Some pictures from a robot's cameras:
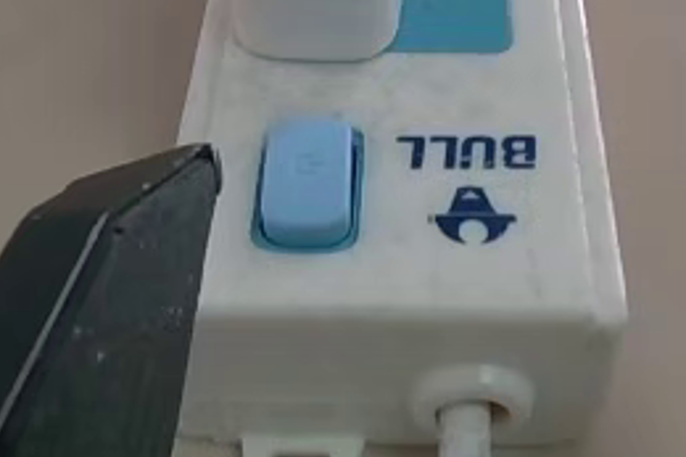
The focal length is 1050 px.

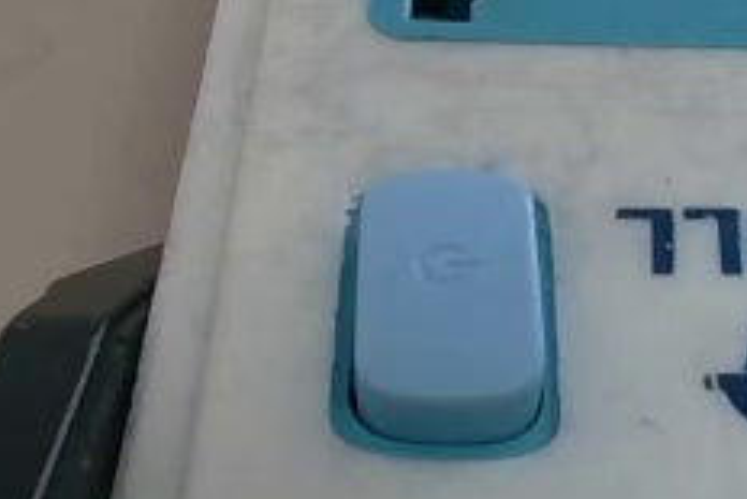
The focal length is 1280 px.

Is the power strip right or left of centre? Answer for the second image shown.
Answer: Right
